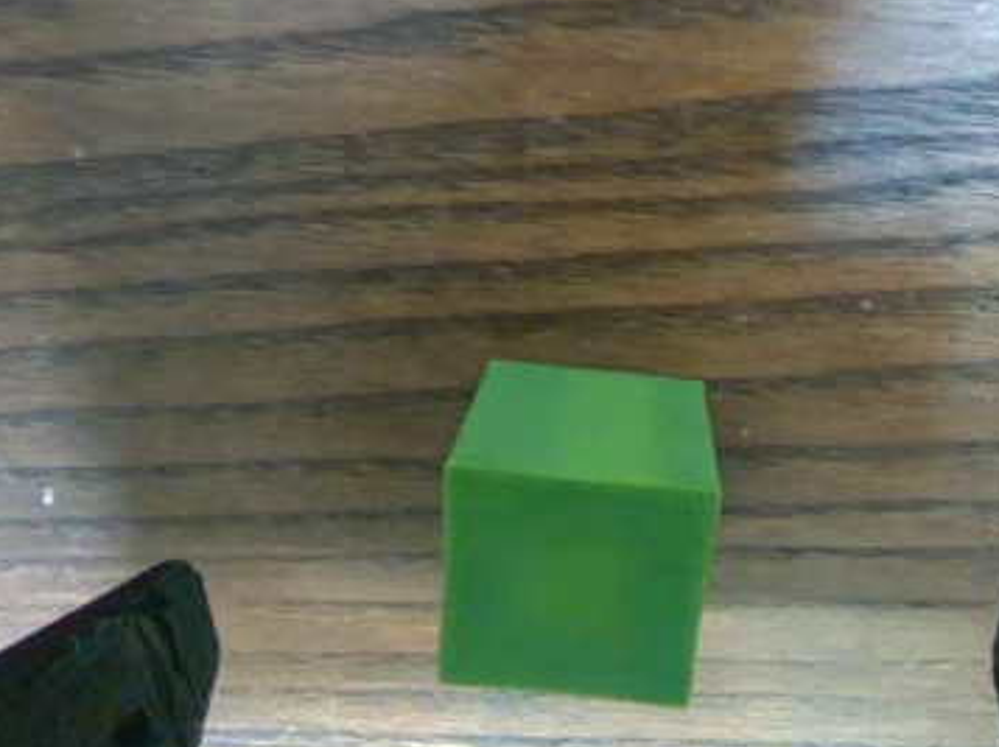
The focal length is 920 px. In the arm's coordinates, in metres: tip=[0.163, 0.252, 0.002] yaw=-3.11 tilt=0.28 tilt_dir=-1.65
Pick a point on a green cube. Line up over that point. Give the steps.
Green cube: at (577, 532)
Spot straight below the gripper: (617, 605)
Offset right in the image ≈ -0.003 m
Offset up in the image ≈ 0.013 m
Image right, in the arm's axes = (cos(yaw), sin(yaw)) = (cos(-3.11), sin(-3.11)) = (-1.000, -0.032)
Image up, in the arm's axes = (-sin(yaw), cos(yaw)) = (0.032, -1.000)
Move = offset right · image right + offset up · image up = -0.003 · (-1.000, -0.032) + 0.013 · (0.032, -1.000) = (0.003, -0.013) m
New position = tip + move = (0.163, 0.252) + (0.003, -0.013) = (0.166, 0.239) m
Length of the move = √(0.003² + (-0.013)²) = 0.013 m
Already lined up (within 0.02 m)? 0.013 < 0.02, so yes
